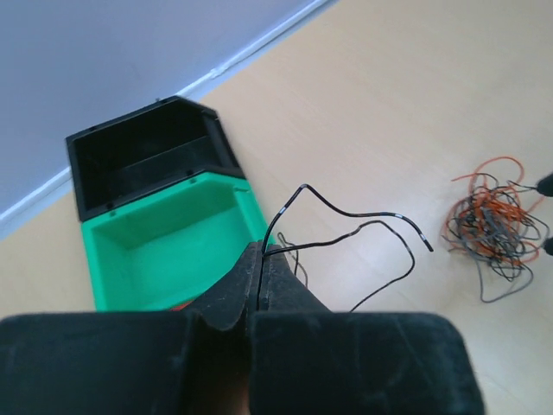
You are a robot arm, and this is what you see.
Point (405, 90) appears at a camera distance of 48.4 cm.
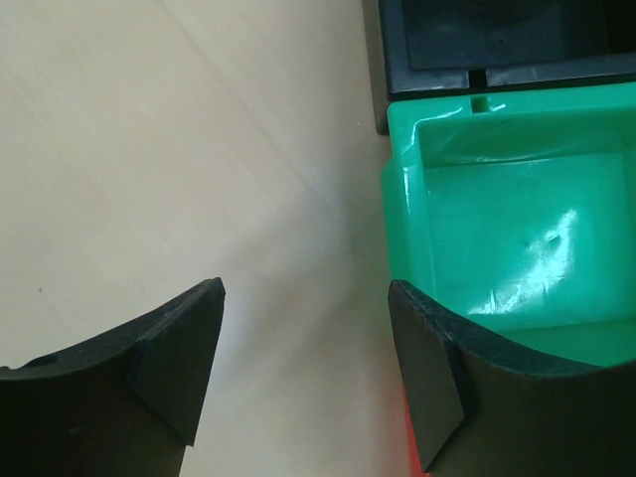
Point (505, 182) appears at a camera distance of 22.6 cm.
